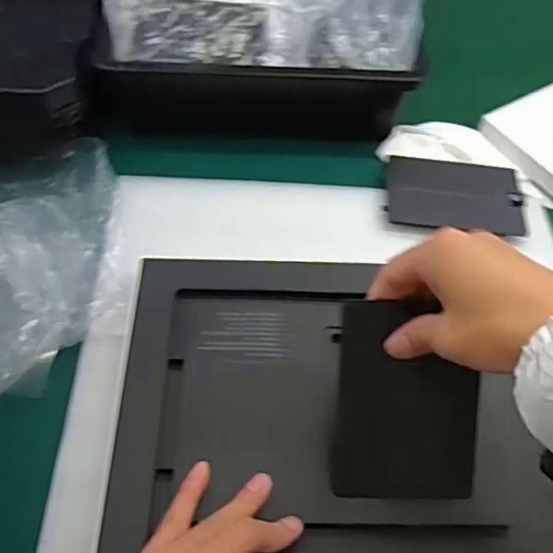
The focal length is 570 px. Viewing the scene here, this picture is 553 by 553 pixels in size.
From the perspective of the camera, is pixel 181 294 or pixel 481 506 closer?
pixel 481 506

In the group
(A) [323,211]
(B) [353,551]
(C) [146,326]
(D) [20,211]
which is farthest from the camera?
(A) [323,211]

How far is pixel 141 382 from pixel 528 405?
23.8 cm

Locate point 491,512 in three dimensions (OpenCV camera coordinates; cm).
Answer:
(12.8, 14.1, 33.8)

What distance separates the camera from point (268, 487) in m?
0.331

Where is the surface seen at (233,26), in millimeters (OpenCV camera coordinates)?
(-38, -219, 518)

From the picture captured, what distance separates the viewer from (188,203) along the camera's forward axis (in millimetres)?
495

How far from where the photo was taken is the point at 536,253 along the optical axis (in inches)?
18.56

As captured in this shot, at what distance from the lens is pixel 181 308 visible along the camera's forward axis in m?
0.408

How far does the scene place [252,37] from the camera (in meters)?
0.518

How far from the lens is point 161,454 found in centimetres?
34.6

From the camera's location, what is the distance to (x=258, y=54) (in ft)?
1.698

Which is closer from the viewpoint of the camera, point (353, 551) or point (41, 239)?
point (353, 551)

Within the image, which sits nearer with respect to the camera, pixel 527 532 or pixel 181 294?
pixel 527 532

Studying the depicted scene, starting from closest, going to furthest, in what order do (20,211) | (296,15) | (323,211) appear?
(20,211)
(323,211)
(296,15)

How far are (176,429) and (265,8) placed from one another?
385 mm

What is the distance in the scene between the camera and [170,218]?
1.573ft

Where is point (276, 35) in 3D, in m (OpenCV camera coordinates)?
(0.000, -0.220, 0.540)

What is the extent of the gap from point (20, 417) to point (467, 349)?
16.06 inches

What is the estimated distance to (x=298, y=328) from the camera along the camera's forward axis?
0.405 m

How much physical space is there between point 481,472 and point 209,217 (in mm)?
284

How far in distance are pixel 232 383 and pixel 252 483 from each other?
7.2 centimetres

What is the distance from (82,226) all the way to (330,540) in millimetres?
303
